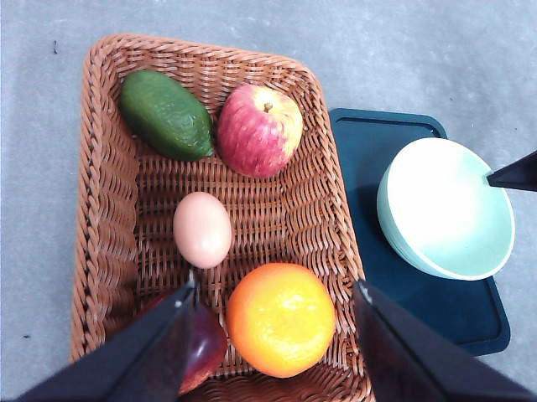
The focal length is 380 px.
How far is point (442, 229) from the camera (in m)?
0.402
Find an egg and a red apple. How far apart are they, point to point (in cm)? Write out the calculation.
Egg: pixel (202, 224), depth ≈ 28.1 cm
Red apple: pixel (260, 123), depth ≈ 29.3 cm
Gap in the image plane ≈ 8.8 cm
Depth gap = 29.3 − 28.1 = 1.2 cm
Straight-line distance = √(gap in the image plane² + depth gap²) = √(8.8² + 1.2²) = 8.9 cm
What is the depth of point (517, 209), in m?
0.475
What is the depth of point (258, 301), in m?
0.257
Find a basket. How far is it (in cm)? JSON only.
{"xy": [289, 217], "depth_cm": 35.0}
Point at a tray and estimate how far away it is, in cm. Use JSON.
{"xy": [463, 310], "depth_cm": 38.7}
